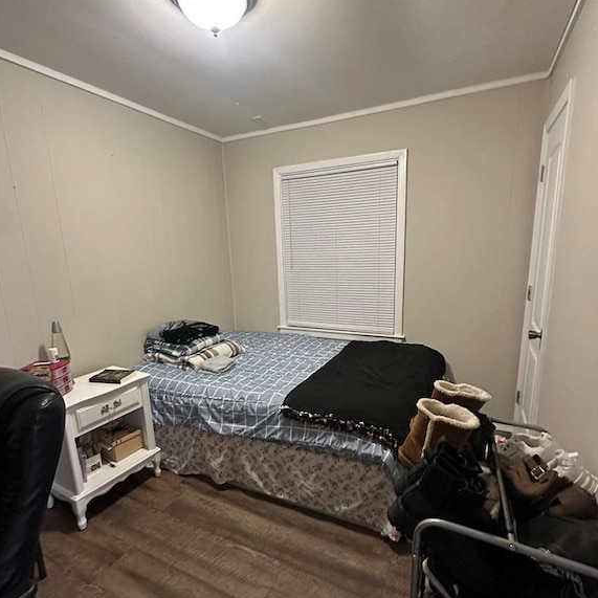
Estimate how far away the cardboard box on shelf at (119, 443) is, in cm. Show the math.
Edges: (94, 443), (143, 443)
True size ≈ 30.0 cm
Size in the image = 143 − 94 = 49 px
Focal length ≈ 360 px
Distance from the camera = focal length × true size / size in the image = 360 × 30.0 / 49 = 220.4 cm
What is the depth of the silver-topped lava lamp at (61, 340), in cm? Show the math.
Edges: (52, 320), (66, 360)
True size ≈ 25.4 cm
Size in the image = √((66 − 52)² + (360 − 320)²) = 42 px
Distance from the camera = focal length × true size / size in the image = 360 × 25.4 / 42 = 217.7 cm
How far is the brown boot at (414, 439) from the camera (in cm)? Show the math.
Edges: (418, 410), (407, 468)
True size ≈ 21.1 cm
Size in the image = √((418 − 407)² + (468 − 410)²) = 59 px
Distance from the camera = focal length × true size / size in the image = 360 × 21.1 / 59 = 128.7 cm
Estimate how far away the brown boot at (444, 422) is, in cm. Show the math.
Edges: (417, 415), (476, 416)
True size ≈ 18.5 cm
Size in the image = √((476 − 417)² + (416 − 415)²) = 59 px
Distance from the camera = focal length × true size / size in the image = 360 × 18.5 / 59 = 112.9 cm
